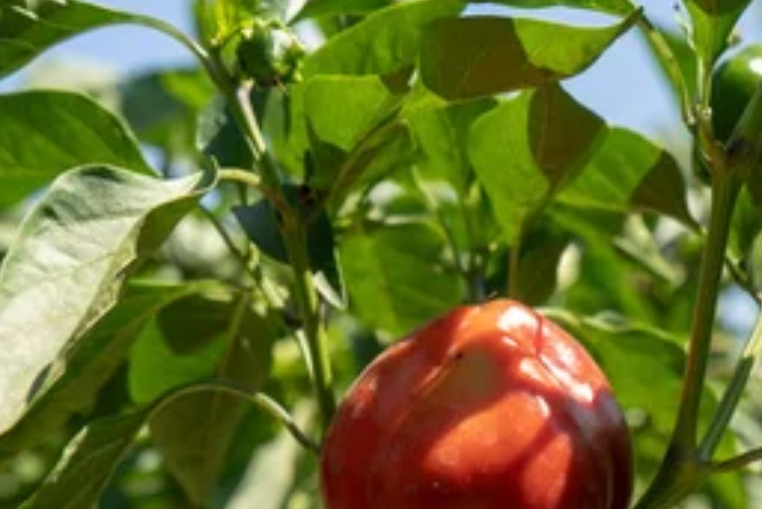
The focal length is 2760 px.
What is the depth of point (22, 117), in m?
0.798
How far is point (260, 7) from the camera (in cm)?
81.1
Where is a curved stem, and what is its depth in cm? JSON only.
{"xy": [689, 409], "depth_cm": 72.4}
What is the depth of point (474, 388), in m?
0.714
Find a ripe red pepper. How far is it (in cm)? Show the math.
Pixel: (480, 445)
Opposite edges: (322, 462), (626, 427)
Size in the image = √((626 − 322)² + (462 − 427)²) = 306 px
Real size ≈ 7.9 cm
Depth = focal length × real size / size in the image = 2760 × 7.9 / 306 = 71.3 cm
